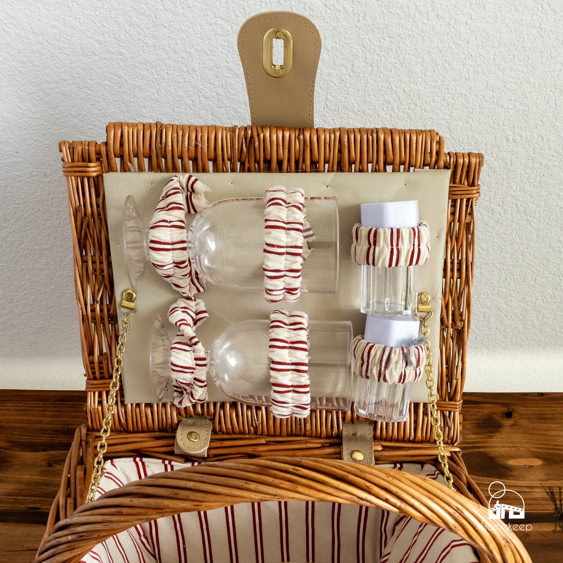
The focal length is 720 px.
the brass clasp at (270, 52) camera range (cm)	54.0
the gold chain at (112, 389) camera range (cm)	57.0
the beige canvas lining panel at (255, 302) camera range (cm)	57.7
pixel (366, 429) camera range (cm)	59.2
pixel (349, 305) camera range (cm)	57.5
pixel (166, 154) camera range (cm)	56.2
